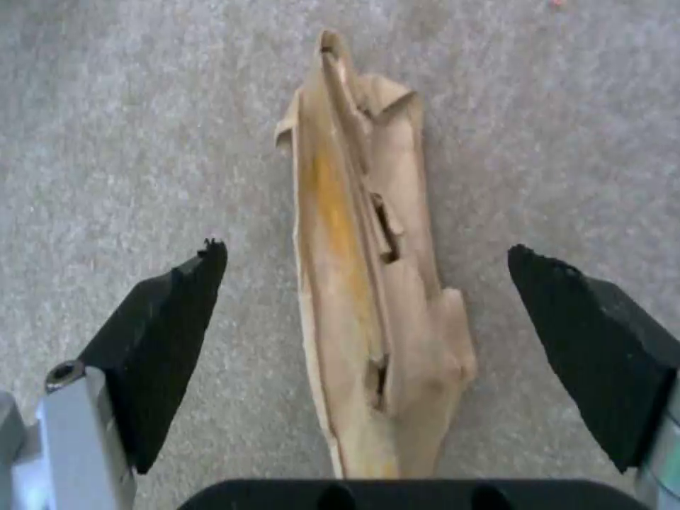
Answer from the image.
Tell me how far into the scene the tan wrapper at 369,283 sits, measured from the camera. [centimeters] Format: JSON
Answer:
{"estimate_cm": 17.3}
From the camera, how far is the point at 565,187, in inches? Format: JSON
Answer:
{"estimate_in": 8.0}
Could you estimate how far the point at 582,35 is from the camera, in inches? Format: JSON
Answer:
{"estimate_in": 8.5}
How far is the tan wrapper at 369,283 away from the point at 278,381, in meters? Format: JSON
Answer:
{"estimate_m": 0.084}
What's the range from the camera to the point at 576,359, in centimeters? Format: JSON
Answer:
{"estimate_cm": 9.4}
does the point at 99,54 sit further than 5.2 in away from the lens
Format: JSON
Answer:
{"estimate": true}
